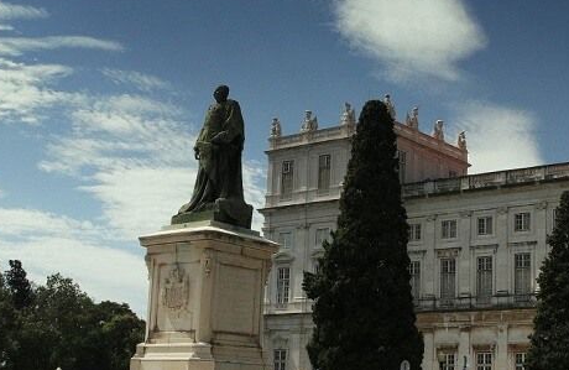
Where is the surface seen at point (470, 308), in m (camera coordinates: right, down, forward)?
(13.03, 8.69, 66.88)

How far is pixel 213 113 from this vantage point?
20255 mm

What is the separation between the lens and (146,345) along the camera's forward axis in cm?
1837

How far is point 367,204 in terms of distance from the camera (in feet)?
148

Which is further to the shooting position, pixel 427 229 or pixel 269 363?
pixel 427 229

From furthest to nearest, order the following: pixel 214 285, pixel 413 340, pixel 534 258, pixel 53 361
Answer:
pixel 53 361 > pixel 534 258 > pixel 413 340 > pixel 214 285

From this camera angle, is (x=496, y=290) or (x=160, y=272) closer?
(x=160, y=272)

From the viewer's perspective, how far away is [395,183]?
45.8m

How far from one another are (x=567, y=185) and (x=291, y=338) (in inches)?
942

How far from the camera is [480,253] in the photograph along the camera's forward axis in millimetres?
68290

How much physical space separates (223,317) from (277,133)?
61.7 meters

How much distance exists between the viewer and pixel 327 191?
7471 centimetres

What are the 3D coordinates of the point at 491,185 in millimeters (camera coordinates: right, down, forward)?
(14762, -15, 68053)

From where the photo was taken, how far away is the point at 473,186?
6915 cm

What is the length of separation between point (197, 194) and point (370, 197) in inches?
1021

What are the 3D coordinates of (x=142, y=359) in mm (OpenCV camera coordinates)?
(-2559, 3192, 18120)

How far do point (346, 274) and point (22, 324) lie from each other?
4508 centimetres

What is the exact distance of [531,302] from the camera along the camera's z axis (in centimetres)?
6397

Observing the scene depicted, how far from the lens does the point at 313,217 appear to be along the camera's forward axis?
247ft

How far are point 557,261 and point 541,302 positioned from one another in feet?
7.89

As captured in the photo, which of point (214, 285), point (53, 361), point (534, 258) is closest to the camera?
point (214, 285)

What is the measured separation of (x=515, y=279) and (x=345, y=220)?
25072mm

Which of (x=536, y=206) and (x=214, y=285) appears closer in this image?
(x=214, y=285)
